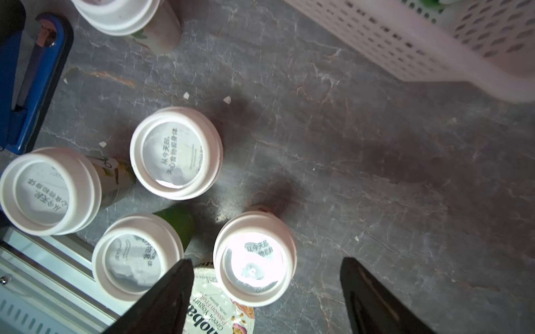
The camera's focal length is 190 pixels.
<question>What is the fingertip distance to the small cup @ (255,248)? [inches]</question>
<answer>About 2.5 inches from the small cup @ (255,248).</answer>
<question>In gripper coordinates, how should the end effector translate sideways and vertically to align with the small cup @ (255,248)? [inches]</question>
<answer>Move 0.3 inches to the left and 1.6 inches down.</answer>
